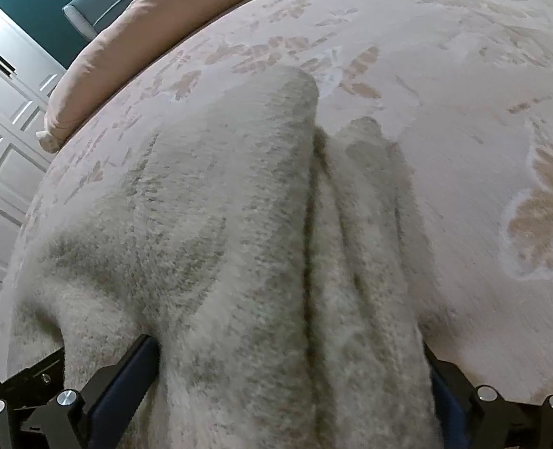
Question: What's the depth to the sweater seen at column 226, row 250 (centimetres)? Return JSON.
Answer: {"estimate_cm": 9.4}

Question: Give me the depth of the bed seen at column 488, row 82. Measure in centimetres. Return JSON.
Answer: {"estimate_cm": 13.0}

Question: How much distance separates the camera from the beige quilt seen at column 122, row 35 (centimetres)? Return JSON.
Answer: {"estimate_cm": 60.9}

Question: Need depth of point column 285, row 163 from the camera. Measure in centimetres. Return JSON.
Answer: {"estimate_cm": 9.8}

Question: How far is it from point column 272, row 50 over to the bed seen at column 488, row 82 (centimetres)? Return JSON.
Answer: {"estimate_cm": 22.7}

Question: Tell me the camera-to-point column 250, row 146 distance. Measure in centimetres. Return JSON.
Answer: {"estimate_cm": 10.8}

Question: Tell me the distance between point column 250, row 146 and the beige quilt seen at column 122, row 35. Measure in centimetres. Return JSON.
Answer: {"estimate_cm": 82.6}

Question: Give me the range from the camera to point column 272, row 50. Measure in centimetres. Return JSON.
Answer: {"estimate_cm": 28.3}

